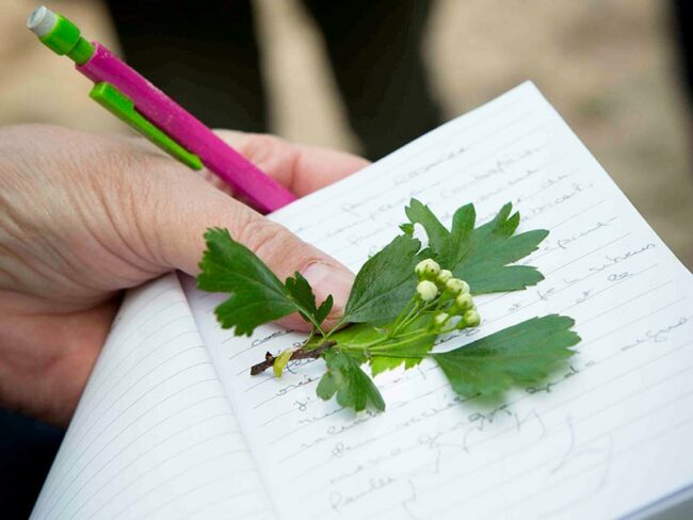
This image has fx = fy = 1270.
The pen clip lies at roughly 37.8cm from the camera.
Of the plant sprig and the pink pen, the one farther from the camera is the pink pen.
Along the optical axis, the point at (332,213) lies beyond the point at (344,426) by 6.5cm.
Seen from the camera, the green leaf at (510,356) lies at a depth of 31.8cm.
